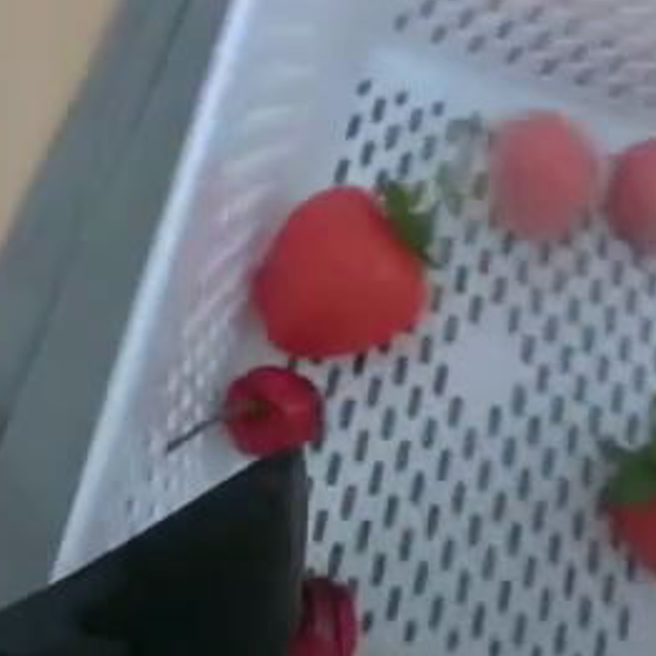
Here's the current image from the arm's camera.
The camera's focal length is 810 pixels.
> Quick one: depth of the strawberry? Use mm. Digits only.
185
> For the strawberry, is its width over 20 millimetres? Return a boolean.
true
